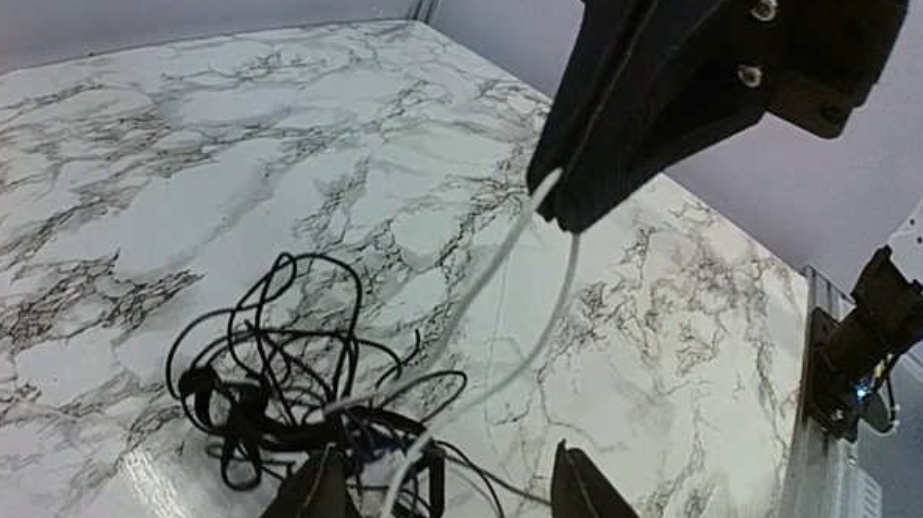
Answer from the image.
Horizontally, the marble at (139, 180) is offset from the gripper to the left.
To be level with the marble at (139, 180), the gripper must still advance 25.0 cm.
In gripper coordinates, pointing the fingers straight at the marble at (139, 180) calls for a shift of 22.0 cm left and 3.9 cm down.
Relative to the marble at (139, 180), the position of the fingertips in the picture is lower.
